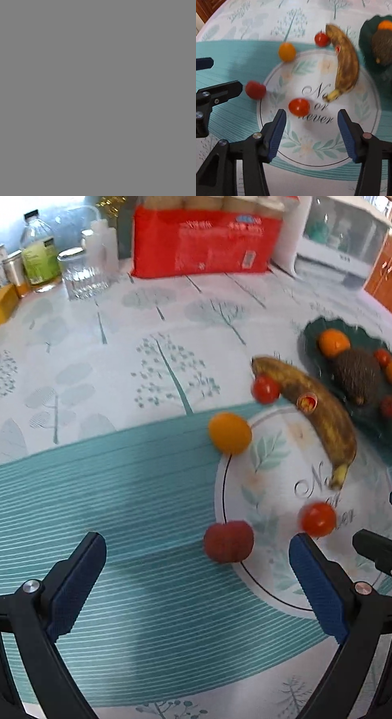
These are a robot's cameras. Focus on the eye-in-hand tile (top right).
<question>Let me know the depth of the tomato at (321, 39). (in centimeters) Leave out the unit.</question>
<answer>21.5</answer>
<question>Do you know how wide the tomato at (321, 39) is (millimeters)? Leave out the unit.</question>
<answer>29</answer>
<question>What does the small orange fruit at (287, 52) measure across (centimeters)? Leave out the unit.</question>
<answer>3.2</answer>
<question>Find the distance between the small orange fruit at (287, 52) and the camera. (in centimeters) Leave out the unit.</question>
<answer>20.3</answer>
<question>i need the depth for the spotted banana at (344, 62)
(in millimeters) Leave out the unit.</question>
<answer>180</answer>
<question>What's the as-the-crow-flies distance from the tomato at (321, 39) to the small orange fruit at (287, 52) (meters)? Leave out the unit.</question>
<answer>0.066</answer>
